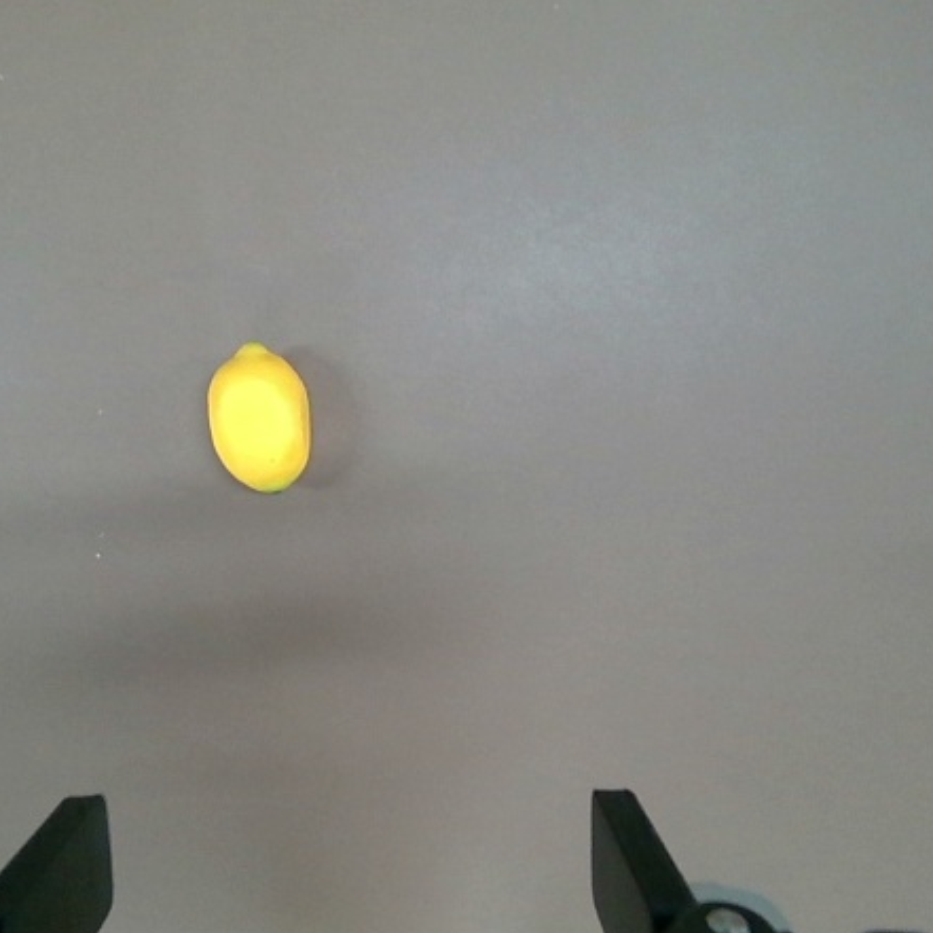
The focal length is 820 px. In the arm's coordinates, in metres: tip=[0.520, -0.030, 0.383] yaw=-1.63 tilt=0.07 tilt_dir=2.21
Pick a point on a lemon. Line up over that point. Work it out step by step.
Lemon: at (257, 394)
Spot straight below the gripper: (414, 505)
Error right in the image: about -0.089 m
Error up in the image: about 0.076 m
Image right, in the arm's axes = (cos(yaw), sin(yaw)) = (cos(-1.63), sin(-1.63)) = (-0.059, -0.998)
Image up, in the arm's axes = (-sin(yaw), cos(yaw)) = (0.998, -0.059)
Move = error right * image right + error up * image up = -0.089 * (-0.059, -0.998) + 0.076 * (0.998, -0.059) = (0.081, 0.084) m
Goal = tip + move = (0.520, -0.030) + (0.081, 0.084) = (0.601, 0.054) m
Distance to move = sqrt(0.081^2 + 0.084^2) = 0.117 m
Lined up before the move (within 0.02 m)? 0.117 >= 0.02, so no
